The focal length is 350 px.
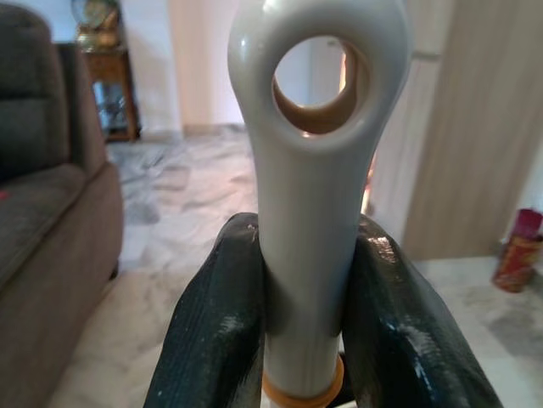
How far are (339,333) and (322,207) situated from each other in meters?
0.040

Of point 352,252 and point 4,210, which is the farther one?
point 4,210

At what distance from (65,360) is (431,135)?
4.193 feet

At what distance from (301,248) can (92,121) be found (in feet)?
3.733

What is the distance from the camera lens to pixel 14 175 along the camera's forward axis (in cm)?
83.9

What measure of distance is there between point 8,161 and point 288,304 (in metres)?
0.993

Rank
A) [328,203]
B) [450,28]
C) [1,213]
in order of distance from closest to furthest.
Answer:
[328,203], [1,213], [450,28]

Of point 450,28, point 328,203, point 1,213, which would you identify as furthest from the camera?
point 450,28

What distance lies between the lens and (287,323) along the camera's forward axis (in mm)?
77

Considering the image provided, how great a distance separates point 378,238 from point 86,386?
3.659 feet

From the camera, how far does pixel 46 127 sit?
858mm

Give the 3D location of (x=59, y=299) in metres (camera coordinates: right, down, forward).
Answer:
(-0.518, 0.236, 0.826)

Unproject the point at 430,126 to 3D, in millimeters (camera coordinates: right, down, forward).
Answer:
(533, -257, 1178)

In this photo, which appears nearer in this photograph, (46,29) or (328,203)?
(328,203)

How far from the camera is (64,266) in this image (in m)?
0.834

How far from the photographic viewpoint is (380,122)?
0.202 ft

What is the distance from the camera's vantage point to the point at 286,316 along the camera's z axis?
7.6 cm

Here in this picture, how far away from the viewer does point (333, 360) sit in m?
0.089

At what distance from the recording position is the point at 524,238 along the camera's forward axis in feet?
3.904

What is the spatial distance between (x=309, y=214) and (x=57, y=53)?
43.14 inches

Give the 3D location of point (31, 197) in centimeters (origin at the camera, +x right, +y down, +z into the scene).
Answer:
(-56.0, -0.9, 79.1)

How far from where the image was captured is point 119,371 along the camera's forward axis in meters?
0.969

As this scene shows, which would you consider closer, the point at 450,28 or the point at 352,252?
the point at 352,252
